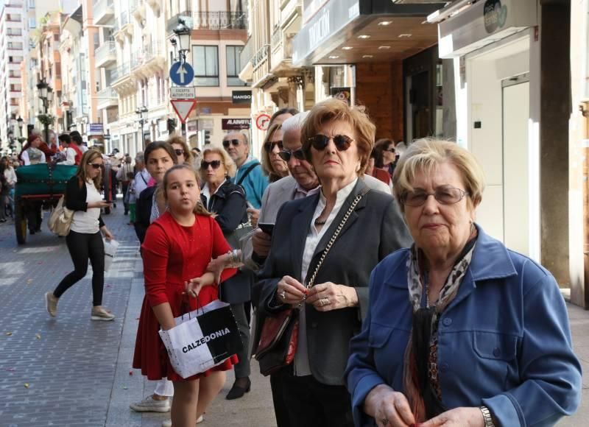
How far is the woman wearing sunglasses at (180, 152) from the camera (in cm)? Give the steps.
Edges: (175, 135), (189, 165)
Physical span ≈ 30.2 cm
Apparent span = √((189 - 175)² + (165 - 135)²) = 33 px
Focal length ≈ 880 px
Distance from the camera = focal length · physical span / apparent span = 880 · 30.2 / 33 = 805.3 cm
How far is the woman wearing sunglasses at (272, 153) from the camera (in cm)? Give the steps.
Edges: (270, 126), (277, 180)
Physical span ≈ 33.8 cm
Apparent span = √((277 - 270)² + (180 - 126)²) = 54 px
Distance from the camera = focal length · physical span / apparent span = 880 · 33.8 / 54 = 550.8 cm
